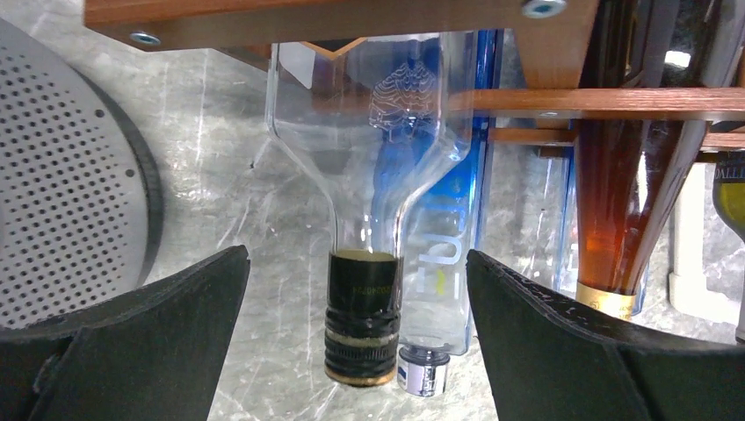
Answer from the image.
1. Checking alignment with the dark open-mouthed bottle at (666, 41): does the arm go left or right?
Right
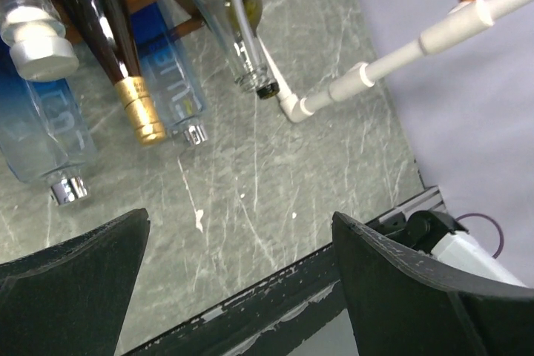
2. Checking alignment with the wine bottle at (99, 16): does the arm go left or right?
Left
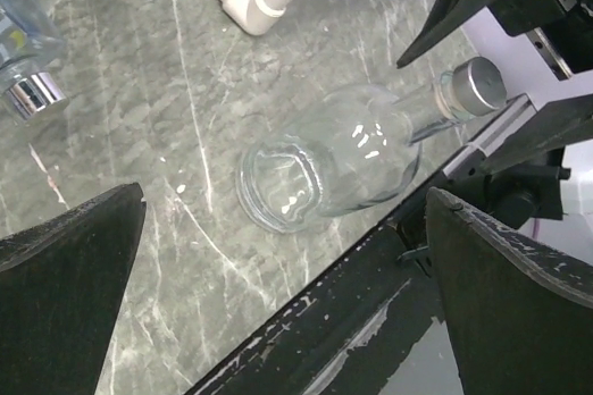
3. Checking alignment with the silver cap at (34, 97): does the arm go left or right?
Left
